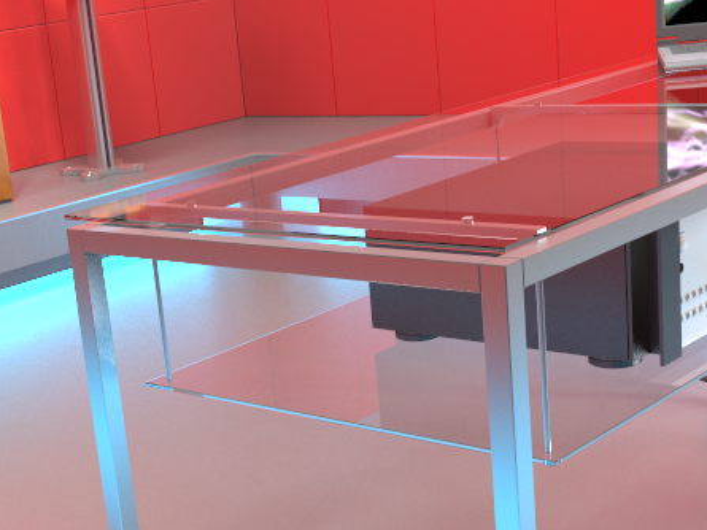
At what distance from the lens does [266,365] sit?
5.29ft

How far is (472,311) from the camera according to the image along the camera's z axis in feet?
5.16

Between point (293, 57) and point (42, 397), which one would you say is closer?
point (42, 397)

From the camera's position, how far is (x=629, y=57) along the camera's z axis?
4844 mm

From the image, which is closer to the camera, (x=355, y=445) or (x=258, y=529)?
(x=258, y=529)

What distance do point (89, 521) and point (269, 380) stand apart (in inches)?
39.6

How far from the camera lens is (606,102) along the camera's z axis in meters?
1.93

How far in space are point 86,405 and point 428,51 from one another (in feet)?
8.67

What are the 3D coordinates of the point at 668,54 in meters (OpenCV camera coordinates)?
(0.47, -0.32, 2.24)

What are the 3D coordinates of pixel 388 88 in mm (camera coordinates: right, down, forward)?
(127, -672, 5485)

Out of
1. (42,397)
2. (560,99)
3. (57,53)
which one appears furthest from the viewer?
(57,53)

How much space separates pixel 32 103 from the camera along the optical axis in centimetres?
510

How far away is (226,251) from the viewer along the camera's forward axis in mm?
1346

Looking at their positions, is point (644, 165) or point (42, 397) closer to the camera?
point (644, 165)

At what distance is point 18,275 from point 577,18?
6.78ft

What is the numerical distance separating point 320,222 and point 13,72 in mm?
3952

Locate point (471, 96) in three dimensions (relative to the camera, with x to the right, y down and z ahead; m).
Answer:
(0.42, -0.61, 5.26)

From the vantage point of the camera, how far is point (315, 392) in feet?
4.92

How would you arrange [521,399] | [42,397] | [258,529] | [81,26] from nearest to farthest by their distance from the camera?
[521,399], [258,529], [42,397], [81,26]

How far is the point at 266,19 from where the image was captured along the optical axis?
5791 mm

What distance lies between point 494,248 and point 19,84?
4.16m

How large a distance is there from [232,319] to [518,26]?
189cm

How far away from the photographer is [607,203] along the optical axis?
128 cm
